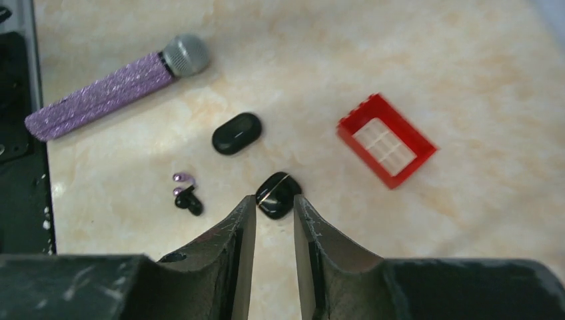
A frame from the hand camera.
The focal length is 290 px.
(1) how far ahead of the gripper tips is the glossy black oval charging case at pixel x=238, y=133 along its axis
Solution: About 17.1 centimetres, forward only.
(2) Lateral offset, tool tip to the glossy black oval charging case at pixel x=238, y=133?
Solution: Roughly 4.9 centimetres left.
